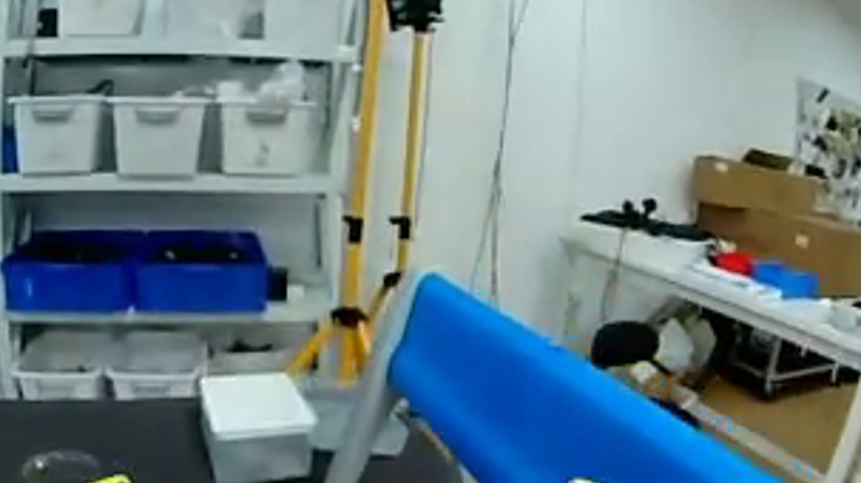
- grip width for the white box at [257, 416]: 11.0 cm
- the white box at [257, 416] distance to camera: 59.1 cm
